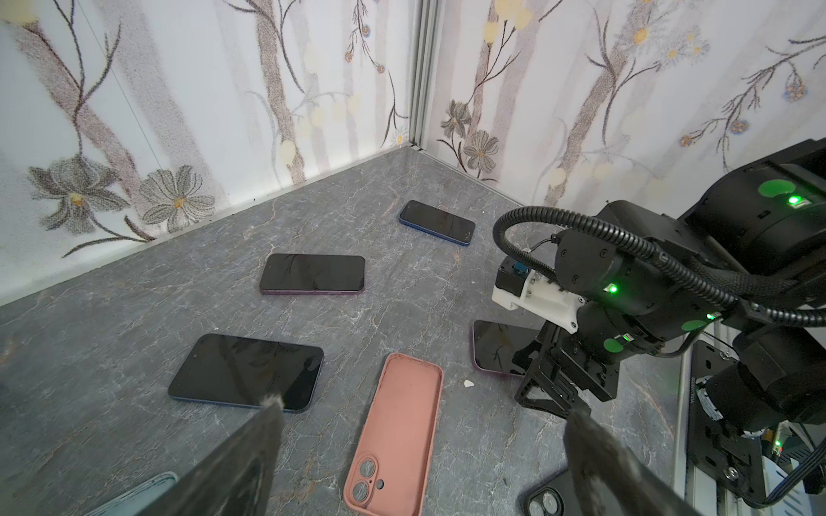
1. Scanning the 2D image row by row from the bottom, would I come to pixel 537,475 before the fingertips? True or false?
True.
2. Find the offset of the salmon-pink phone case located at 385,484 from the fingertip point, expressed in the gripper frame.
Should be 3.4 cm to the left, 22.3 cm down and 9.5 cm forward.
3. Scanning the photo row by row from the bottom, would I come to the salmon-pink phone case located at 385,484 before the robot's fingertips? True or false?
True.
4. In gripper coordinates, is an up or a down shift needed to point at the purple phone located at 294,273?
In the tool frame, pointing straight at the purple phone located at 294,273 requires the gripper to move down.
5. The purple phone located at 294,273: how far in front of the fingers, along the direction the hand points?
31.3 cm ahead.
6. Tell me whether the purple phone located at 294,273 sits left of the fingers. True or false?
True
